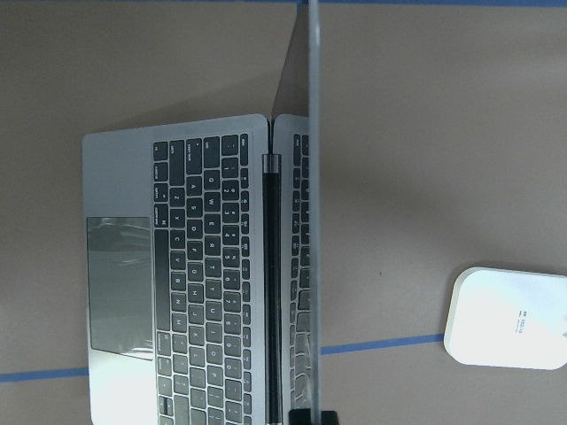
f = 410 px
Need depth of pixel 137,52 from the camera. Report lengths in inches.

16.6

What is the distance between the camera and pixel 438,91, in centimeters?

46.5

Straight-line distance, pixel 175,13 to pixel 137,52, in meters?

0.056

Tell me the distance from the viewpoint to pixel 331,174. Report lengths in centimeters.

46.1

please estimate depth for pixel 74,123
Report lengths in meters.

0.423

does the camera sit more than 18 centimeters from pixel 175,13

Yes.

